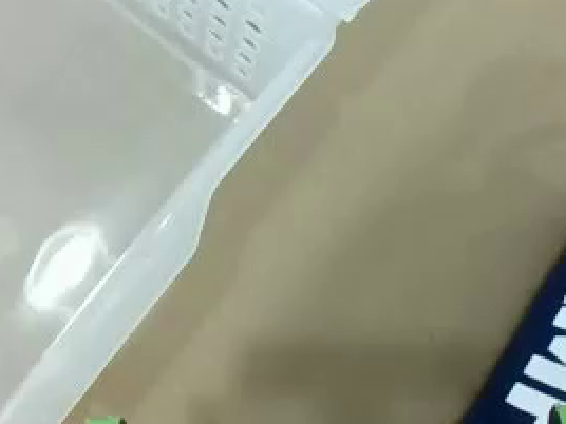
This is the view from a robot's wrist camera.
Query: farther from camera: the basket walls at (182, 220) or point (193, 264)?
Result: Point (193, 264).
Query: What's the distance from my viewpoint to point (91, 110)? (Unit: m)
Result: About 0.26 metres.
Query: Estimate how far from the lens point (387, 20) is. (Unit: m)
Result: About 0.28 metres.
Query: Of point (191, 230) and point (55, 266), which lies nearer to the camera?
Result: Point (191, 230).
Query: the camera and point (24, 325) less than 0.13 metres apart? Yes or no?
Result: No.
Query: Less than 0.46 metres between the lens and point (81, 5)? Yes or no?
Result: Yes.
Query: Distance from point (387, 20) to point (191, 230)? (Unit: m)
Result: About 0.13 metres.
